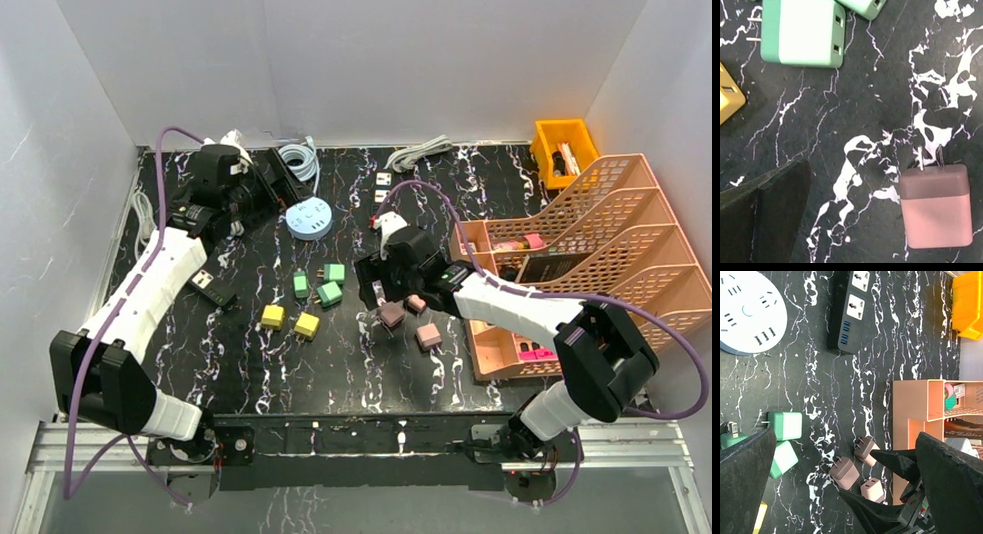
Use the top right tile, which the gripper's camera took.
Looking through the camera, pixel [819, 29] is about 20.8 cm away.
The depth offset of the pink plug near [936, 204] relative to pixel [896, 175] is -3.5 cm.
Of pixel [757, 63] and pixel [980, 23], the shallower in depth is pixel [980, 23].
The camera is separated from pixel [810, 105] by 24.3 cm.
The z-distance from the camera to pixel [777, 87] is 25.0 cm.
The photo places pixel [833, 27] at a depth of 20.8 cm.
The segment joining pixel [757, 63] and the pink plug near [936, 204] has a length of 15.8 cm.
